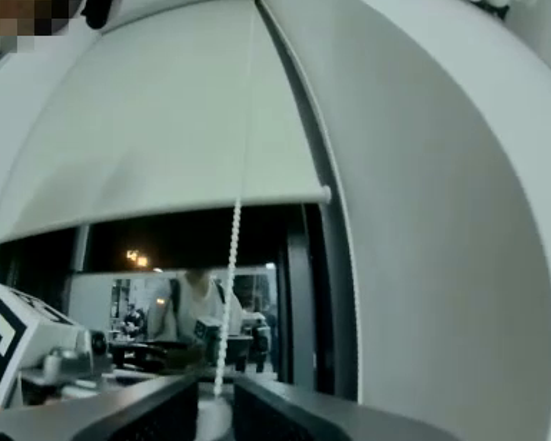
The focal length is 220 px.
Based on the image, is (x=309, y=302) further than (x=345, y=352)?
Yes

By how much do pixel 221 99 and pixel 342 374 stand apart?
0.503 m

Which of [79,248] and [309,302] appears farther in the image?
[79,248]

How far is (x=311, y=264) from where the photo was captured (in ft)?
1.094

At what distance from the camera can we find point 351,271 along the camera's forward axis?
0.292 metres

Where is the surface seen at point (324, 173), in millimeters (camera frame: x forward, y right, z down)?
(357, 78, -74)

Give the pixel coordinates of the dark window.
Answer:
(188, 295)

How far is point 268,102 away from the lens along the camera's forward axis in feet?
1.346

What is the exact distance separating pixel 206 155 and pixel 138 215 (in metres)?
0.148

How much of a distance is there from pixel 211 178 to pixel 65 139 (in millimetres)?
426

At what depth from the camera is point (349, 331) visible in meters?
0.257

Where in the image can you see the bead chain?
[228,289]

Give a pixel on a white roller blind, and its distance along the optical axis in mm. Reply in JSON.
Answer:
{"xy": [173, 131], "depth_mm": 365}

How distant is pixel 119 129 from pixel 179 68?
233 mm

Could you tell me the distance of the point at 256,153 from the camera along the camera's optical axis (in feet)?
1.145

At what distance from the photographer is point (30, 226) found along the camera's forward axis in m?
0.266

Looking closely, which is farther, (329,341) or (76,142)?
(76,142)

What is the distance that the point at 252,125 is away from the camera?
37.7cm

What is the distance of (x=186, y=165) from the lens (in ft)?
1.087

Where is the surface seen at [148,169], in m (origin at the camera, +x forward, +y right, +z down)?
(0.326, -0.208, -0.095)
